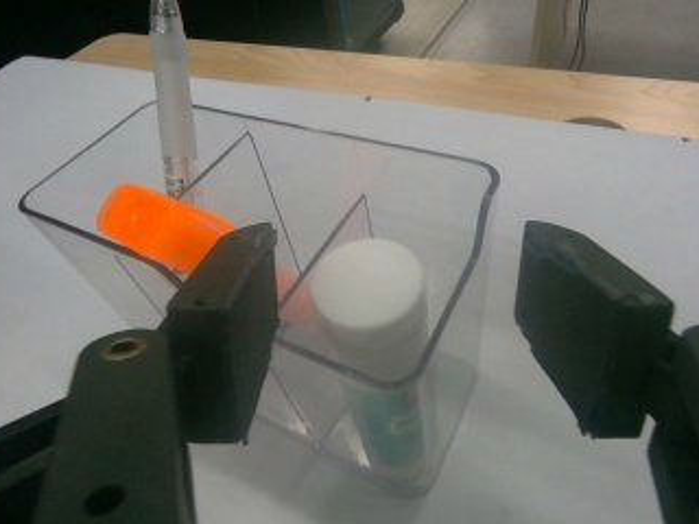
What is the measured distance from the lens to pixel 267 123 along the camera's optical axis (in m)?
0.152

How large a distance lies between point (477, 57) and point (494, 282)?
1.734 meters

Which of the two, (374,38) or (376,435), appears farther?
(374,38)

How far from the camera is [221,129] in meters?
0.160

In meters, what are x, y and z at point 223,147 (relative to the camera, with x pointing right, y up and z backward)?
(-0.043, 0.039, -0.164)

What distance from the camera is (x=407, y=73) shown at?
404mm

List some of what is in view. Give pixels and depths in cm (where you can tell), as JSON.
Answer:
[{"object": "glue stick", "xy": [374, 328]}, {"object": "clear box", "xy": [448, 284]}, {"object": "orange marker", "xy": [158, 228], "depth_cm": 11.3}, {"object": "pen", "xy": [173, 92], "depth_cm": 14.8}]

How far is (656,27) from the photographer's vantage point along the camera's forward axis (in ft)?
5.572

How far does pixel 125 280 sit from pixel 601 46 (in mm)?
1955

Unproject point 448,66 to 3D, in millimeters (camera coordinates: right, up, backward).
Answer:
(85, 167, -401)

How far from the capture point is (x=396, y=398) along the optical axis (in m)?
0.105

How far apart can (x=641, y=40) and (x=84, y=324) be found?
2.008m

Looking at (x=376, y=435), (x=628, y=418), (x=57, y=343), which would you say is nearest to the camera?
(x=628, y=418)

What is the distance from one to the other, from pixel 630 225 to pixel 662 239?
0.016 metres

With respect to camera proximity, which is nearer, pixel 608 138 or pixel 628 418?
pixel 628 418

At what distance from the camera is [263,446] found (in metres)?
0.186

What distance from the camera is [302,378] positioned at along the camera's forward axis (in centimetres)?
12.4

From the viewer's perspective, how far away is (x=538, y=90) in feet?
1.175
